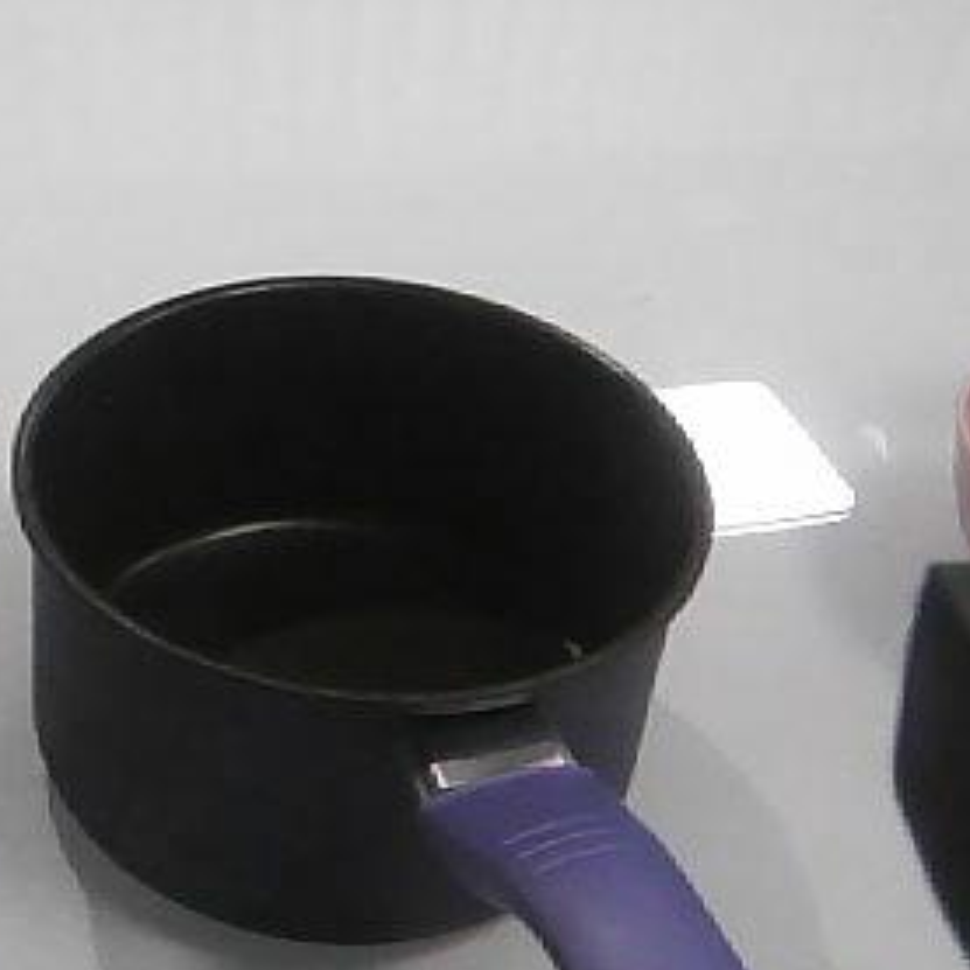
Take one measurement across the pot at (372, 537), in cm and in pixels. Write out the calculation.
True size ≈ 13.6 cm
Opposite edges: (84, 825), (644, 701)
Apparent size = sqrt((644 - 84)^2 + (825 - 701)^2) = 574 px
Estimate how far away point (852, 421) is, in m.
0.61
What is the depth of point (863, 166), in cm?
79.8
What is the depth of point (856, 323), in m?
0.67
